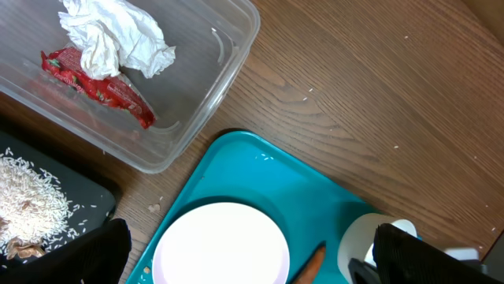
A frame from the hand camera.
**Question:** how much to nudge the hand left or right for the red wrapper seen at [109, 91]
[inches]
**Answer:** left by 6.4 in

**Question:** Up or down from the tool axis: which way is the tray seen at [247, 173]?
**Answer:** down

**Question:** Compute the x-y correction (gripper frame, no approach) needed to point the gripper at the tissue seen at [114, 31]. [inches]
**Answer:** left by 5.8 in / up by 2.3 in

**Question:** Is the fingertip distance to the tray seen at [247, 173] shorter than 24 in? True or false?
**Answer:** true

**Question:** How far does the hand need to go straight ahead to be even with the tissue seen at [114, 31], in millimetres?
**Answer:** 225 mm

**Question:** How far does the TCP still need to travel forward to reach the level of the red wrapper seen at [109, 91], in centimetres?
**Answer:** 21.2 cm

